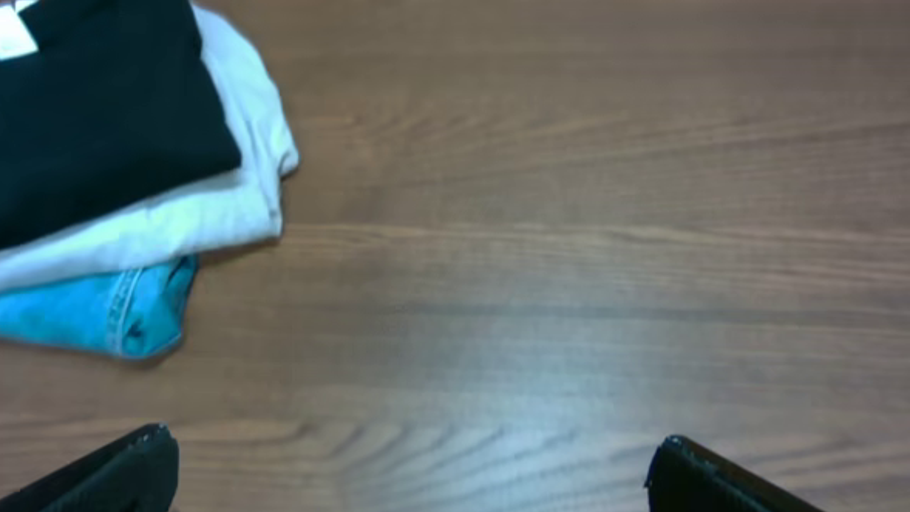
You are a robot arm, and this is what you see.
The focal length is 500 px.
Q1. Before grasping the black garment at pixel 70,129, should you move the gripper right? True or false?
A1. false

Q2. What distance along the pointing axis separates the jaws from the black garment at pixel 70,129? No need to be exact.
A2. 27 cm

